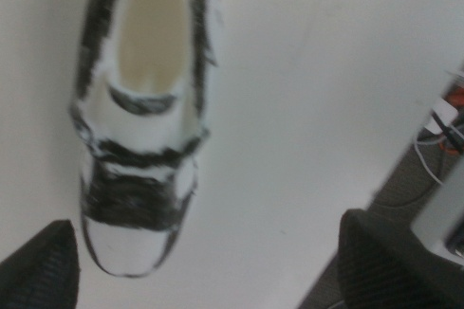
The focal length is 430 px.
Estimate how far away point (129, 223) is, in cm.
18.8
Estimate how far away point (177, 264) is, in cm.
25.7
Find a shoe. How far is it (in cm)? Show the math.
Position in the image: (139, 167)
Endpoints: (70, 112), (206, 127)
Apparent span = √((206 - 70)² + (127 - 112)²) = 137 px
Physical span ≈ 4.7 cm
Depth = focal length · physical span / apparent span = 430 · 4.7 / 137 = 14.8 cm
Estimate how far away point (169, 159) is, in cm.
15.4
